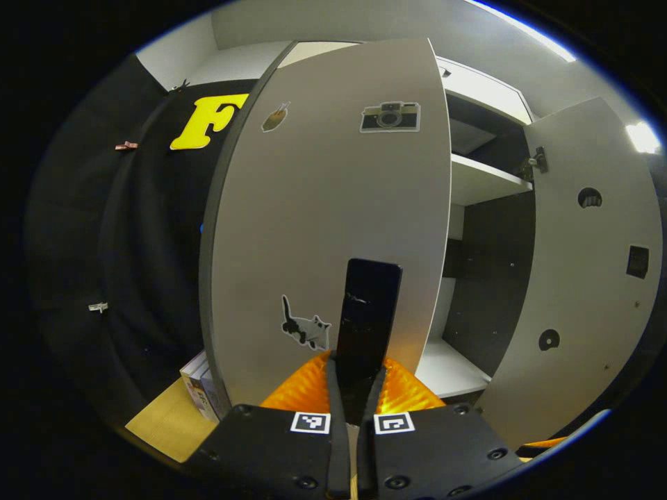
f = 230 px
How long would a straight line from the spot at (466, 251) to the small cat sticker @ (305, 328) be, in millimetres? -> Approximately 224 millimetres.
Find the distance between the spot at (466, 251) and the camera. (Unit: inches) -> I'd say 9.8 inches.
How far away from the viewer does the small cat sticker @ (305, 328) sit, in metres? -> Close to 0.141 metres.
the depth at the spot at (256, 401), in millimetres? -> Roughly 142 millimetres.
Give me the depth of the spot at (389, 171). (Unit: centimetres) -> I'd say 13.3 centimetres.
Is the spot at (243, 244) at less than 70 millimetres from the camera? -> nope
